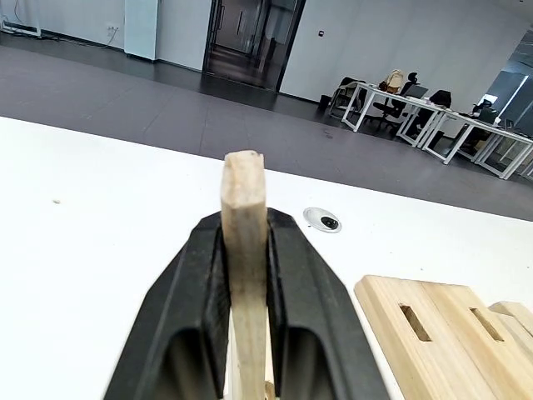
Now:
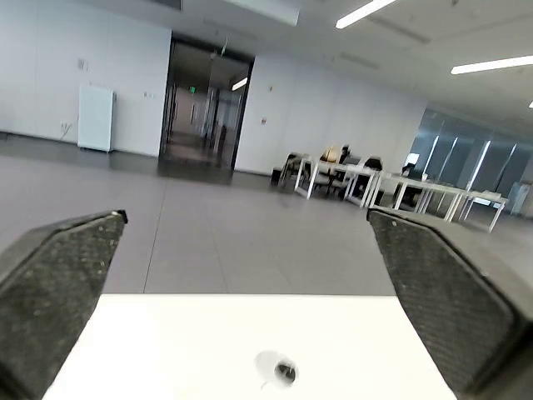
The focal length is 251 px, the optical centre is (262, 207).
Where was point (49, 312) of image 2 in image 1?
on the gripper
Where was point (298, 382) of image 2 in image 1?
[339, 230]
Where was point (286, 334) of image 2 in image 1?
[330, 203]
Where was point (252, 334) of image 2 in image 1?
[302, 197]
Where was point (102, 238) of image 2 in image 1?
on the gripper
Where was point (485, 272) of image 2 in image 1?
on the gripper
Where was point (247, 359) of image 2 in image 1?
[297, 210]
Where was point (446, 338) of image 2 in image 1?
on the gripper
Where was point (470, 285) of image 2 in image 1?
on the gripper
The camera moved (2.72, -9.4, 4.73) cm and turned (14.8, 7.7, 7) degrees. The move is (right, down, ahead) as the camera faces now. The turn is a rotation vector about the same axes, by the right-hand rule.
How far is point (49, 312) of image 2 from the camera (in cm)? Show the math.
Match in image 1: it moves with the camera, so can't triangulate
Depth by eye ≈ 6.0 cm
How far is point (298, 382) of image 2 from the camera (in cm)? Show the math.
Match in image 1: (339, 230)
Lens distortion: small
Corrected for the turn = (339, 230) rotated by (-14.8, -7.7, -7) degrees = (313, 289)
Parallax in y = 289 - 382 = -93 px
Pixels from centre = 289 - 207 = 82 px
Depth = (focal length × move down - pixels from centre × move ahead) / parallax = (251 × (-9.4) - 82 × 4.73) / (-93) = (-2359.4 - 387.86) / (-93) = -2747.26 / (-93) = 29.5 cm
